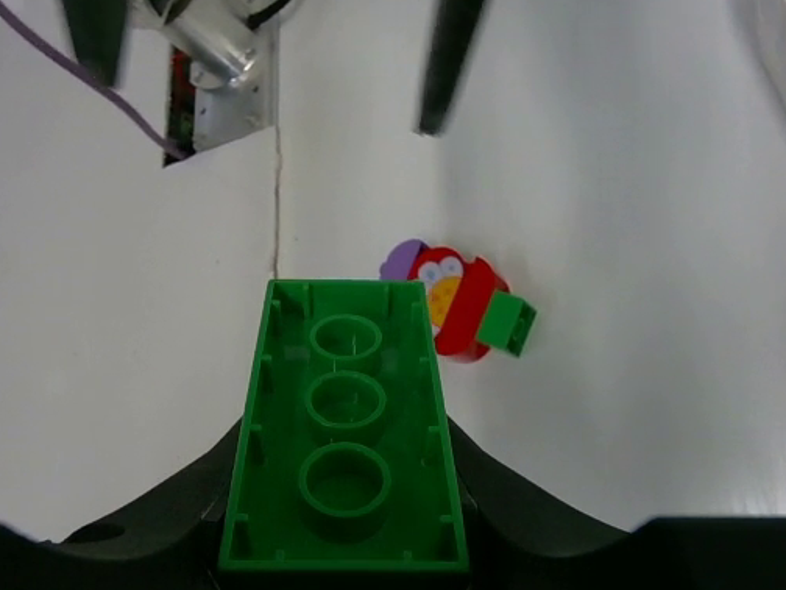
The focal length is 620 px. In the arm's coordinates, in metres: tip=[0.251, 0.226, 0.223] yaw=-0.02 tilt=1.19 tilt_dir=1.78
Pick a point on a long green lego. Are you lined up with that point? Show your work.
Long green lego: pixel (348, 439)
Going straight down, the gripper lands at: (552, 467)
Offset right in the picture ≈ 0.026 m, after correcting for the viewing angle (in raw pixels, the point is left of the landing spot)
Offset up in the picture ≈ -0.009 m, after correcting for the viewing angle (in raw pixels, the point is above the landing spot)
Picture right, in the arm's axes = (cos(yaw), sin(yaw)) = (cos(-0.02), sin(-0.02)) = (1.000, -0.020)
Picture up, in the arm's axes = (-sin(yaw), cos(yaw)) = (0.020, 1.000)
Move = offset right × picture right + offset up × picture up = 0.026 × (1.000, -0.020) + (-0.009) × (0.020, 1.000) = (0.026, -0.010) m
Goal = tip + move = (0.251, 0.226) + (0.026, -0.010) = (0.277, 0.216) m
Distance to move = √(0.026² + (-0.010)²) = 0.028 m
Lined up (within 0.02 m)? 0.028 ≥ 0.02, so no
